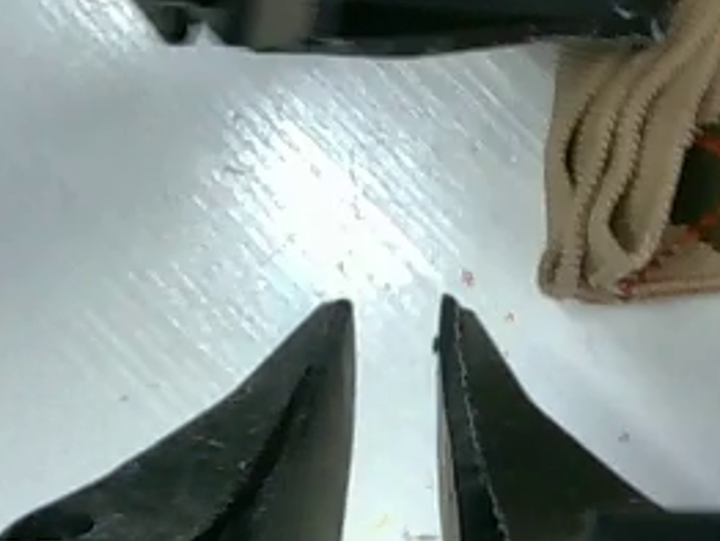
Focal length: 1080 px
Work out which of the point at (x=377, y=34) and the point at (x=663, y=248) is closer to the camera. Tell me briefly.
That would be the point at (x=377, y=34).
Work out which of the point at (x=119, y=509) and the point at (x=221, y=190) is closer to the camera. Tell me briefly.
That would be the point at (x=119, y=509).
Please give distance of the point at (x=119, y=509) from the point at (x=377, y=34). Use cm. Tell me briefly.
The distance is about 8.7 centimeters.
